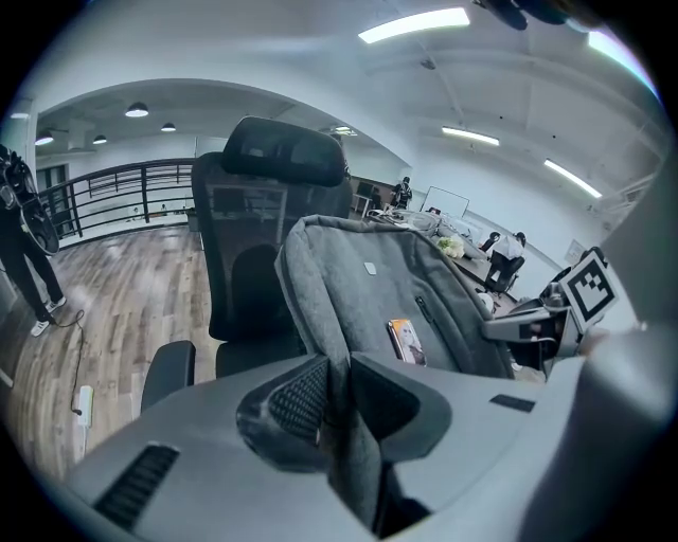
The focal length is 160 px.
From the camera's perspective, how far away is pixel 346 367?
103 mm

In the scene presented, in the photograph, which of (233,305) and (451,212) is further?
(451,212)

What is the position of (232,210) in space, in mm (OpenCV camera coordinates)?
(-286, -169, 368)

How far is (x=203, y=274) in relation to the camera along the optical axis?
1.20 m

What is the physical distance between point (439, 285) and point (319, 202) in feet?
1.45

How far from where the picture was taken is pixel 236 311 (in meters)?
0.41

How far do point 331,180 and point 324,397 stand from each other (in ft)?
1.82

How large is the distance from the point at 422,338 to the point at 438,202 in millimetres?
5126

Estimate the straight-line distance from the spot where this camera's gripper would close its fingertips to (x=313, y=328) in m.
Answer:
0.03

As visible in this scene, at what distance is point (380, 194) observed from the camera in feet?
16.99

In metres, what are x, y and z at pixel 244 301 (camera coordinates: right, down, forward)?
(-0.277, 0.083, 0.424)

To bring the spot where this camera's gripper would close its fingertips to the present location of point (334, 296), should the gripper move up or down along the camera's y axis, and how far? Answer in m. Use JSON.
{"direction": "up", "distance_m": 0.031}

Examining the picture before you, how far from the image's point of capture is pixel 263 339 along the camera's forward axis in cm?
47.8

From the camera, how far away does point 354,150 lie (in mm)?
4559

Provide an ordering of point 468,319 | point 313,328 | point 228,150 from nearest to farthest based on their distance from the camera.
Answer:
point 313,328
point 468,319
point 228,150

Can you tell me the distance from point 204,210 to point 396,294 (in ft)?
1.58

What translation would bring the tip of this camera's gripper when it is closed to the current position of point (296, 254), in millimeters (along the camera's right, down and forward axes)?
(-45, -69, 26)

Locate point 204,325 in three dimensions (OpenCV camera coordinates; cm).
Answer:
(-88.5, 35.0, 84.6)

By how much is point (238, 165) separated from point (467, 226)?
1353 millimetres

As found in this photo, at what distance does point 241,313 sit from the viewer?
423 millimetres

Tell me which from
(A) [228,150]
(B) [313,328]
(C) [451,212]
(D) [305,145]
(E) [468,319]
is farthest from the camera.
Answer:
(C) [451,212]

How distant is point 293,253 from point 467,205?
518.4cm

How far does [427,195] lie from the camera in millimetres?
4131

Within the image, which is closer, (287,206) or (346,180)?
(287,206)

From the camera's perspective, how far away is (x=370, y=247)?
0.732 feet

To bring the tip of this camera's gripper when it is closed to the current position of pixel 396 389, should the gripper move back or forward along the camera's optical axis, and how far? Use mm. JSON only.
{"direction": "back", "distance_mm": 47}

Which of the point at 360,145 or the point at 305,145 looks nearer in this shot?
the point at 305,145
